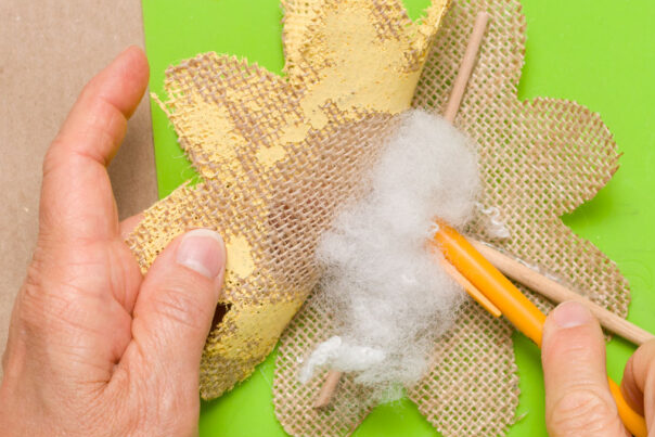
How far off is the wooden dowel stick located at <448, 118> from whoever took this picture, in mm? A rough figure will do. 311 mm
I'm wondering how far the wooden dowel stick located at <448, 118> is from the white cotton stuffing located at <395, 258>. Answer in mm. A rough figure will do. 45 mm
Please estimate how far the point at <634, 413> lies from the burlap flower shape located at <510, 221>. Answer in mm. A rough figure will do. 69 mm
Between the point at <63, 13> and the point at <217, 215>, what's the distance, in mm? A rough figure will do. 90 mm
